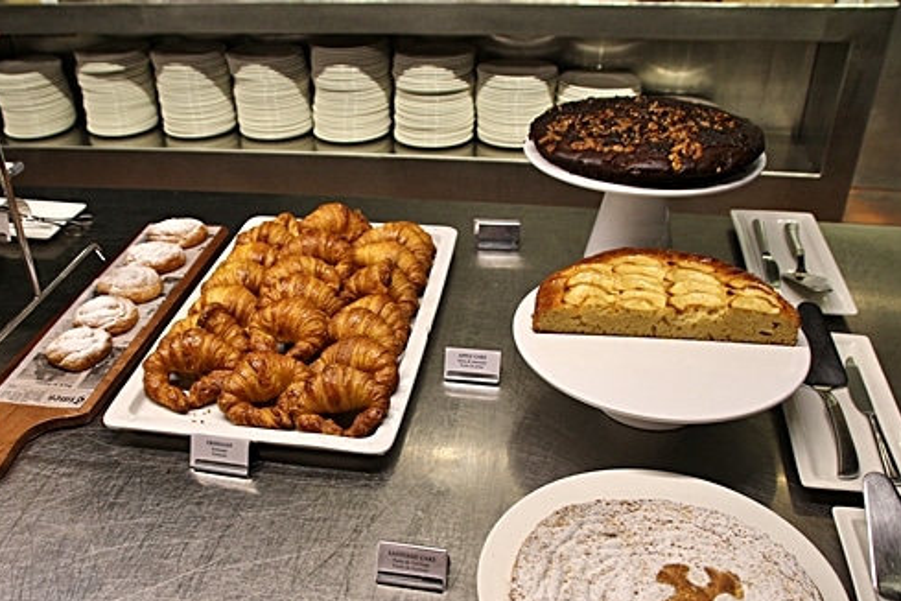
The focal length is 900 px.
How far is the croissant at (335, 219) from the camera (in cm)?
183.9
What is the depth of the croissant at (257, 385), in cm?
143.0
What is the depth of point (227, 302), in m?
1.630
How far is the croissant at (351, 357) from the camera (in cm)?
145.9
